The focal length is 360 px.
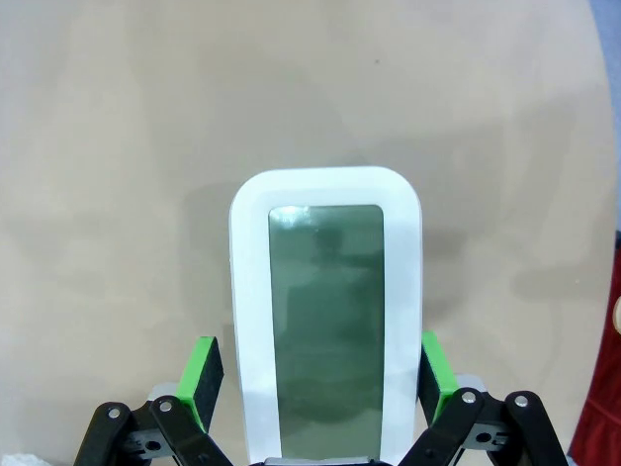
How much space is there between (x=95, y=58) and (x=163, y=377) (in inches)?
7.49

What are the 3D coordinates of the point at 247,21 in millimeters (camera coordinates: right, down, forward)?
(-34, -114, 170)

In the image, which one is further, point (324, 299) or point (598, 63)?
point (598, 63)

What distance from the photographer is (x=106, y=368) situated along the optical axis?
176mm

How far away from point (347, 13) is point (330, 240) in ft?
0.435

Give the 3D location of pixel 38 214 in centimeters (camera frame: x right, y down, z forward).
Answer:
(-16.6, -1.3, 17.5)

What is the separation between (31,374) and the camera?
0.584 ft

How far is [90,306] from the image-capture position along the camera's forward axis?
0.575ft

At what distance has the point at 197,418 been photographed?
9.9cm

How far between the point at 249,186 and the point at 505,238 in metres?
0.134

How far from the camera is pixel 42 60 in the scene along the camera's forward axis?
0.173 meters

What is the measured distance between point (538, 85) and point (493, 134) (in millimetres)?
48

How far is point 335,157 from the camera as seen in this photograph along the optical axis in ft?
0.558

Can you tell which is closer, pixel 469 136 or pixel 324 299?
pixel 324 299

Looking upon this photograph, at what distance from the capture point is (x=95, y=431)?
7.8 cm

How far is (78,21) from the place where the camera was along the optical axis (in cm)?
17.2

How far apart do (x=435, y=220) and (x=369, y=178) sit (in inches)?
2.82

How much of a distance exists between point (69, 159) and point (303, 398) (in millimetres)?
179

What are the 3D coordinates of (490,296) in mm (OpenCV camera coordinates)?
(94, 32, 170)

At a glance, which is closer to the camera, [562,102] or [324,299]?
[324,299]

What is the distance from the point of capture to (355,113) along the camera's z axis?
0.556 feet
